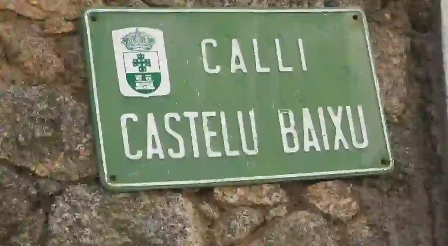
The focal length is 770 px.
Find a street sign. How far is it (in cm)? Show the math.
Pixel: (232, 95)
Endpoints: (91, 91), (380, 102)
Size in the image = sqrt((380 - 91)^2 + (102 - 91)^2) = 289 px
Actual size ≈ 43.0 cm
Distance = focal length * actual size / size in the image = 770 * 43.0 / 289 = 114.6 cm
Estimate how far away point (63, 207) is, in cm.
106.5
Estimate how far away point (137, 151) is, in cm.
108.7
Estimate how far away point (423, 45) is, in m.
1.261
